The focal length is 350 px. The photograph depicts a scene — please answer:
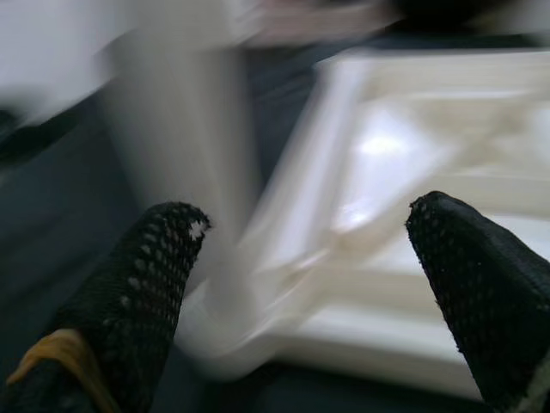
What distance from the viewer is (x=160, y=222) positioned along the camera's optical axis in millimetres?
79

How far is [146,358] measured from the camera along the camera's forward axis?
6.4 cm

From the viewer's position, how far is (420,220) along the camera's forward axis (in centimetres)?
9.2

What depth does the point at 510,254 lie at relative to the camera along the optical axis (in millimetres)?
66

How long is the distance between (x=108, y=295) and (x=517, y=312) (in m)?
0.073

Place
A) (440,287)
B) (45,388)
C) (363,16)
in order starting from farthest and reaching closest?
(363,16)
(440,287)
(45,388)

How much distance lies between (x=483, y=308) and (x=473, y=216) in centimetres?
2.1

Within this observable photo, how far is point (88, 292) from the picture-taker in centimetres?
6.2

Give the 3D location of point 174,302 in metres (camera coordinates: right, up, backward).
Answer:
(-0.023, -0.023, -0.077)

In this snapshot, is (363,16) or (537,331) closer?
(537,331)

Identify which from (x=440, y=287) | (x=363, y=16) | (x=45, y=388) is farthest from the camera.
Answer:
(x=363, y=16)

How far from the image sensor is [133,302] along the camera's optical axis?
6.3cm

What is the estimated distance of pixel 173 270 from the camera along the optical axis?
3.08 inches

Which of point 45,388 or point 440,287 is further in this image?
point 440,287

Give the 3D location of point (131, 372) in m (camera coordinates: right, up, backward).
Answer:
(-0.026, -0.031, -0.060)

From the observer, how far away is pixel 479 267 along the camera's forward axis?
0.070 meters

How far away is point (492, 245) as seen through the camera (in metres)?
0.069

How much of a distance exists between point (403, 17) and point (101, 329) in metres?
0.999

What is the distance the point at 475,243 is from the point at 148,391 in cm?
7.1

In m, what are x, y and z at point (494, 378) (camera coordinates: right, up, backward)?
(0.042, -0.035, -0.067)

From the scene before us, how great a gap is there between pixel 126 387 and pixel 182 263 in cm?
3.0

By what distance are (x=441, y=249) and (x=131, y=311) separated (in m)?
0.070

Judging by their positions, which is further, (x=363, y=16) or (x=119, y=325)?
(x=363, y=16)
